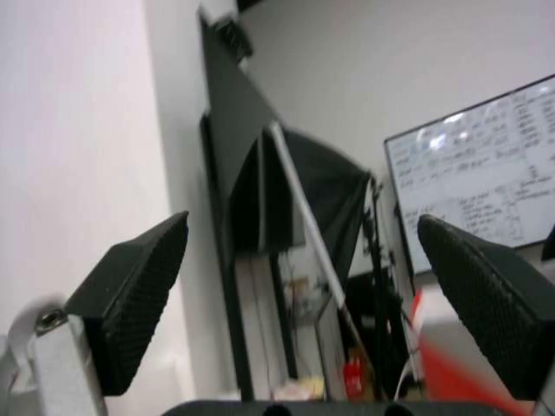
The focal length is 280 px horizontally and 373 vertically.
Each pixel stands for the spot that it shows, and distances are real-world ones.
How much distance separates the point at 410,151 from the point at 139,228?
2.203m

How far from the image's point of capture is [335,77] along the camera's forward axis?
2810mm

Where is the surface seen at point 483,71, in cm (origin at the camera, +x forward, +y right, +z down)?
(234.9, 173.2, -88.8)

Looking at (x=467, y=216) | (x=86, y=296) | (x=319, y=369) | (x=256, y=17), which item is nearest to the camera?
(x=86, y=296)

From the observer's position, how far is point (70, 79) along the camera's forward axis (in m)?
0.968

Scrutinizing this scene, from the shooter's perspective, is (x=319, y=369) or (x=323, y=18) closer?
(x=319, y=369)

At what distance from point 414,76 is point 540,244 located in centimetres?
139.6

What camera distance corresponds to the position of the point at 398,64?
2.603 meters

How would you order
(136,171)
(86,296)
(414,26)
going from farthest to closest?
(414,26) > (136,171) > (86,296)

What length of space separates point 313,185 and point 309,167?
0.068m

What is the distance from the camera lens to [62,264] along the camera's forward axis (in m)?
0.947

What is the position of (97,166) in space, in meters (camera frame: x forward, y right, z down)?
(0.929, -0.600, -0.112)

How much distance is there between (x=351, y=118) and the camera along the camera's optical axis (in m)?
2.720

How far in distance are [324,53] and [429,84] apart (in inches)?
40.49

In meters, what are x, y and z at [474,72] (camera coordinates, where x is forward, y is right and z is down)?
(2.369, 1.677, -0.888)

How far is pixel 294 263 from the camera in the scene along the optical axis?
276.4cm

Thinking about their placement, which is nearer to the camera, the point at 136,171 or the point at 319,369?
the point at 136,171

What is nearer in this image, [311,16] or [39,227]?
[39,227]

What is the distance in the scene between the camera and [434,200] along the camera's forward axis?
7.559 feet

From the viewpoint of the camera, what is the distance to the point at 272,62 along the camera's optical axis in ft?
9.932

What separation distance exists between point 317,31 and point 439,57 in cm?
117.8

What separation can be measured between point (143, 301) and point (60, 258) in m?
1.115

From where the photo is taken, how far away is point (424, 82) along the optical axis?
2511 mm
